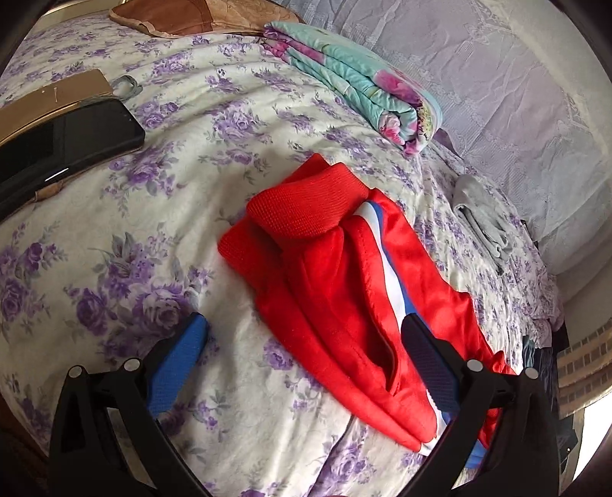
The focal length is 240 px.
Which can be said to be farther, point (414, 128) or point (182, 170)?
point (414, 128)

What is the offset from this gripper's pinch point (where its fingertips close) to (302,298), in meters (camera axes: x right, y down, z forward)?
(0.000, -0.013, -0.025)

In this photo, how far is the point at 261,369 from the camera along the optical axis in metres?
0.097

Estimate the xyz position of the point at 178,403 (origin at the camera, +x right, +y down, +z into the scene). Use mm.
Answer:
(-52, 64, 72)

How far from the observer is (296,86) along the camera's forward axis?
277mm

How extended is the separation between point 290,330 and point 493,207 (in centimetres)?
63.6

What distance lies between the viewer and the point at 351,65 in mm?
348

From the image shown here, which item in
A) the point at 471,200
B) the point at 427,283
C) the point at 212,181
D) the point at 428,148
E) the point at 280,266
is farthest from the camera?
the point at 428,148

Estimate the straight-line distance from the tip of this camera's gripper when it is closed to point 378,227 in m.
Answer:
0.072

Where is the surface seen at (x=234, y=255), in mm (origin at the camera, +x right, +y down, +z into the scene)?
(-36, 2, 120)

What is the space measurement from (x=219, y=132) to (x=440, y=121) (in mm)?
704

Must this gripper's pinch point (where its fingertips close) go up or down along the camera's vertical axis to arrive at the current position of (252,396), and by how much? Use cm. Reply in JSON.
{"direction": "down", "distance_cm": 3.0}

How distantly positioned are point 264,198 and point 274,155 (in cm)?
9.2

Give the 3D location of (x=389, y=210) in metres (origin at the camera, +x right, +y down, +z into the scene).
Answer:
(0.068, -0.032, 0.177)

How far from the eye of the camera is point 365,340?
0.123 metres

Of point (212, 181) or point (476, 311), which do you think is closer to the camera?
point (212, 181)

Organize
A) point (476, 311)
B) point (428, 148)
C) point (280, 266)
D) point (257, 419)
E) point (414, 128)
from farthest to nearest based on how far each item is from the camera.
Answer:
point (428, 148)
point (414, 128)
point (476, 311)
point (280, 266)
point (257, 419)

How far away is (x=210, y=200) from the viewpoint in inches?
5.14

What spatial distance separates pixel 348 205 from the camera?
0.144 metres

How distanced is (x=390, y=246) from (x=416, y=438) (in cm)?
15.7

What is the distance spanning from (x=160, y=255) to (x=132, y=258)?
0.015m

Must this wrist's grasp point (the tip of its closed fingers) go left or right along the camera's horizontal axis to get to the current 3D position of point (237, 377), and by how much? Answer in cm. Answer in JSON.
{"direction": "left", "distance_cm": 2.9}

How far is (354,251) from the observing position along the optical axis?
130mm

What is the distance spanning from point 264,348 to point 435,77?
2.863 ft

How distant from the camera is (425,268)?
7.97 inches

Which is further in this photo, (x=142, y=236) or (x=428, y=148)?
(x=428, y=148)

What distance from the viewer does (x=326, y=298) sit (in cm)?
12.1
